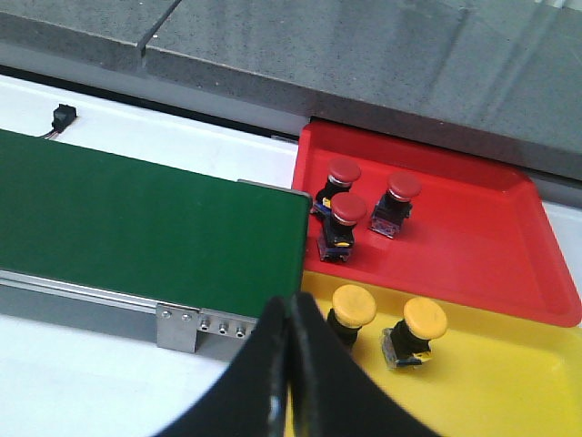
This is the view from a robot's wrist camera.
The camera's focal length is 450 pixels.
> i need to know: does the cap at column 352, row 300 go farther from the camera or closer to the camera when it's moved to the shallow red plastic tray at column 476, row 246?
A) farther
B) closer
A) farther
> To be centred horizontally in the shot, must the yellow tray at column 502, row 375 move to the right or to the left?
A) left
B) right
A) left
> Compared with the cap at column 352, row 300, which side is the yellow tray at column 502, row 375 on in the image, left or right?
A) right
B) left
A) right
